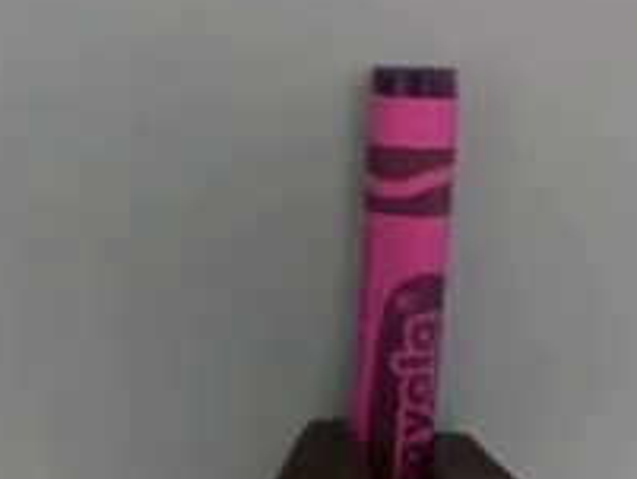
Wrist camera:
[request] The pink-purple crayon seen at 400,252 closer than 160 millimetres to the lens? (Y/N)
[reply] Y
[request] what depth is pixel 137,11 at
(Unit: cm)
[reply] 9.3 centimetres
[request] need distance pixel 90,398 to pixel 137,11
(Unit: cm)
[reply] 3.7 centimetres
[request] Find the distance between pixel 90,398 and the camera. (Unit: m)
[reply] 0.100 metres
